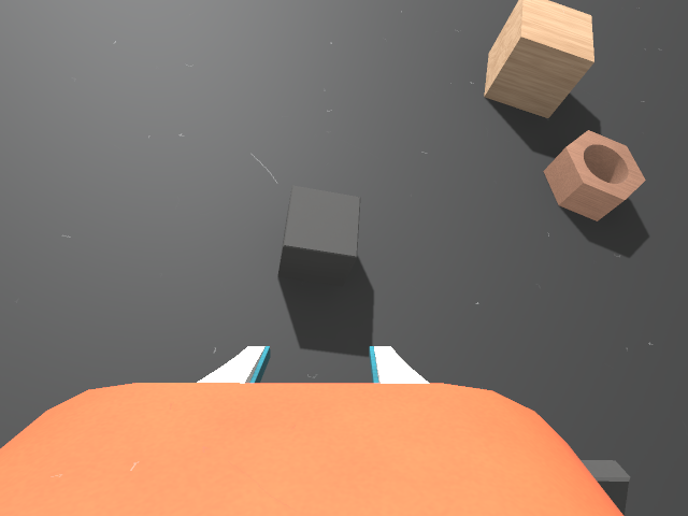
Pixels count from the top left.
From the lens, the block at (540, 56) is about 24 centimetres away.
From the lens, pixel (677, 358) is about 22 centimetres away.
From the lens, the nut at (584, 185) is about 23 centimetres away.
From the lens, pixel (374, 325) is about 19 centimetres away.
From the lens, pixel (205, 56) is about 24 centimetres away.
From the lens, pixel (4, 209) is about 18 centimetres away.
